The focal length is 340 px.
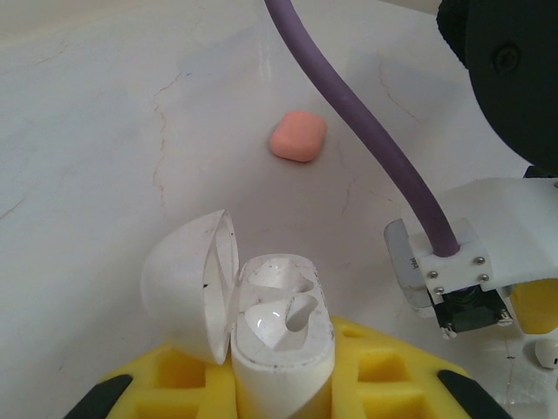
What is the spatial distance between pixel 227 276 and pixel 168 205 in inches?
8.19

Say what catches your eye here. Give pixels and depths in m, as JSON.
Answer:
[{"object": "salmon-pink case", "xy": [298, 136], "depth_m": 0.304}]

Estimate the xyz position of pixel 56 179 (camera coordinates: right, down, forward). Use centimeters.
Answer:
(-18.9, -2.4, 28.6)

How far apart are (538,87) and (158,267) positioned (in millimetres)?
79

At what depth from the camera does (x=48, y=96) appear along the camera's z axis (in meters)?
0.369

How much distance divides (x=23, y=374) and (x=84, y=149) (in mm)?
196

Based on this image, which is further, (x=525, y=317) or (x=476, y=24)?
(x=525, y=317)

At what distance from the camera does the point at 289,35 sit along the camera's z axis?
0.095 m

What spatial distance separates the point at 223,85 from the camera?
395 millimetres

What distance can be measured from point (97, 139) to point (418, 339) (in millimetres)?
318

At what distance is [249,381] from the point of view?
6.0cm

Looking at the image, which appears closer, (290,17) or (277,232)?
(290,17)

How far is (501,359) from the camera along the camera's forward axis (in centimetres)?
20.1

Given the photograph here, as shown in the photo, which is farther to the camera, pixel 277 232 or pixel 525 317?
pixel 277 232

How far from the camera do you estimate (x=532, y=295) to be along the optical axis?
0.181 meters

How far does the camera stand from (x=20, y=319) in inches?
8.13

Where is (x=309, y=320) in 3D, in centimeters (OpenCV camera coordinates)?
(0.6, 2.3, 6.9)

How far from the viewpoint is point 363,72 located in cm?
43.0
